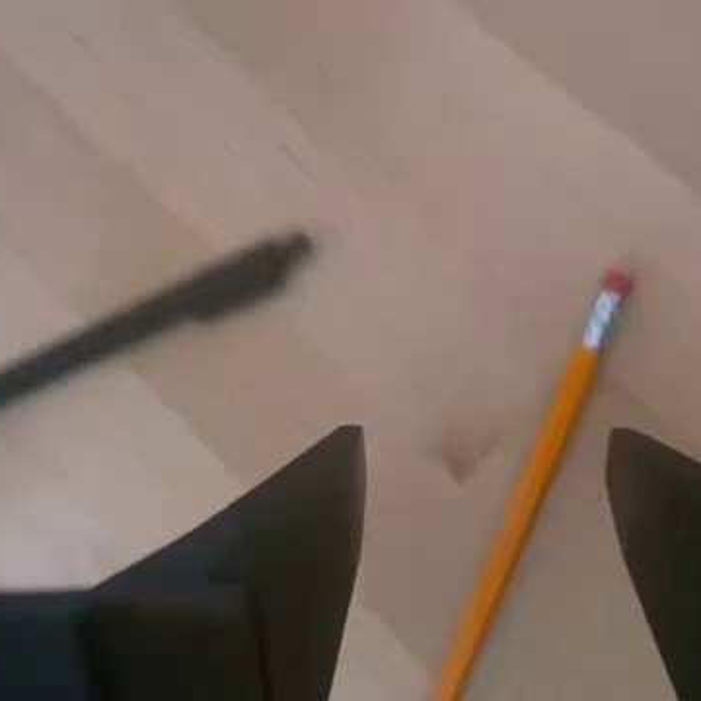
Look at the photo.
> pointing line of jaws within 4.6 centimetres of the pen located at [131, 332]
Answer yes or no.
no
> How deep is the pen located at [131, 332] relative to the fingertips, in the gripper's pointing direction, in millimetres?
Estimated 79 millimetres.
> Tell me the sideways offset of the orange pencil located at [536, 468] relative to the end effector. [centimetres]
Approximately 1.3 centimetres right.
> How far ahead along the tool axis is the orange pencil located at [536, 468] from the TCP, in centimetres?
Still 4.2 centimetres.
